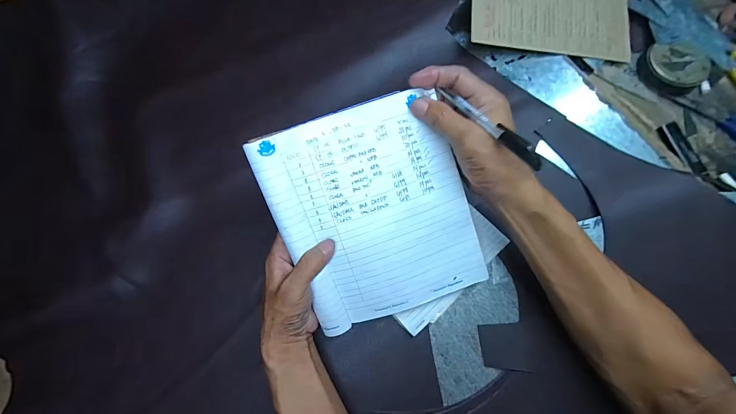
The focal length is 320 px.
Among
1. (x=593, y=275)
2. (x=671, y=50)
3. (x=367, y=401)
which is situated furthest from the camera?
(x=671, y=50)

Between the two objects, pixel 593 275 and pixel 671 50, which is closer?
pixel 593 275

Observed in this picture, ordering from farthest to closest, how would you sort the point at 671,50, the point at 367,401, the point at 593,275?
1. the point at 671,50
2. the point at 367,401
3. the point at 593,275

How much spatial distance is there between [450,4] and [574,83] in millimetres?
201

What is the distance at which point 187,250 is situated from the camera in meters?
0.407

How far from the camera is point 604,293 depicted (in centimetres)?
27.4

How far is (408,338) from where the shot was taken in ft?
1.181

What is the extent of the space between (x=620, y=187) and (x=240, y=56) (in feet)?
1.768

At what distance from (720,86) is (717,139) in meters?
0.081

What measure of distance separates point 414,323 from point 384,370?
6.2 cm

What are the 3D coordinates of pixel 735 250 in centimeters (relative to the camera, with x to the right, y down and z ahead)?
(39.5, 4.7, 34.3)

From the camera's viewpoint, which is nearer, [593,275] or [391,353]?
[593,275]

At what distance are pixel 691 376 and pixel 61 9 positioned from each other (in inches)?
31.82

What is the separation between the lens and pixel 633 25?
1.491 feet

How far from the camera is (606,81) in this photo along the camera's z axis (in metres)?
0.446

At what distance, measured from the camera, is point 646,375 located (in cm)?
26.7

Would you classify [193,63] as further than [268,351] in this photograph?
Yes

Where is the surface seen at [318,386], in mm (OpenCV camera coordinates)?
(-48, 174, 310)

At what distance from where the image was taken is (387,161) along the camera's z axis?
30.0cm

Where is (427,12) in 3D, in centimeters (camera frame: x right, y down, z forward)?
(8.6, -27.9, 45.8)

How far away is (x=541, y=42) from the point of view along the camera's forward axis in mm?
429

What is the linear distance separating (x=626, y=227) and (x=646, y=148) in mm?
108

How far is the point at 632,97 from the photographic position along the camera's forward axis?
44.0 centimetres
